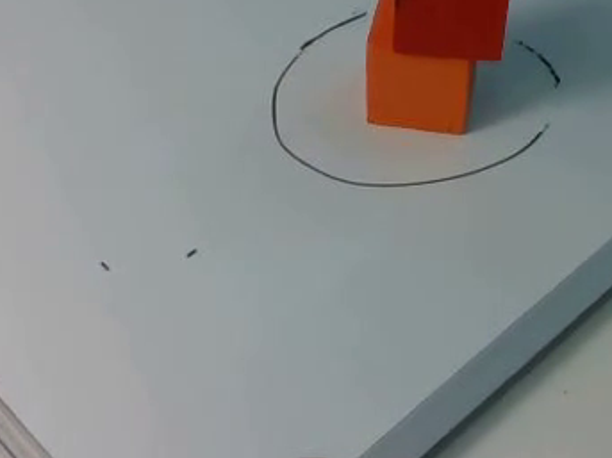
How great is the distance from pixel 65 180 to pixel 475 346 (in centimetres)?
20.9

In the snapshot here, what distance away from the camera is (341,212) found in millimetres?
500

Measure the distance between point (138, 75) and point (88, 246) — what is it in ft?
0.374

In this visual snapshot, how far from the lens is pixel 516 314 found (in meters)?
0.460

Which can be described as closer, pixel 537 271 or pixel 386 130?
pixel 537 271

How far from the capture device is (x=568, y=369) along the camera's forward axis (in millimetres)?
447

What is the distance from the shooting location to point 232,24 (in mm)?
593

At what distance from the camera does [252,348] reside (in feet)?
1.498

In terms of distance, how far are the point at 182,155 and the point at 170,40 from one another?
0.088m

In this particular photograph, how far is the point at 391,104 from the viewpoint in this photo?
0.521 m

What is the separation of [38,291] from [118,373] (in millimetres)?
58

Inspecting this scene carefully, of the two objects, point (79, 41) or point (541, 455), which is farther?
point (79, 41)

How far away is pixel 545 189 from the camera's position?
1.654ft

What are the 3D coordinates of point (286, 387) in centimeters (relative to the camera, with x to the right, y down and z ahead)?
(-0.8, 6.4, 44.4)

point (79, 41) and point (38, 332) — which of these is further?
point (79, 41)

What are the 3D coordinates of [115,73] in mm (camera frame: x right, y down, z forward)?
(-97, -80, 572)

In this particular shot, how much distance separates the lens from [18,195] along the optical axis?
1.708ft

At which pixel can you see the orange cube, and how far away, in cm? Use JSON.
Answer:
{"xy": [416, 86], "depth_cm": 51.0}
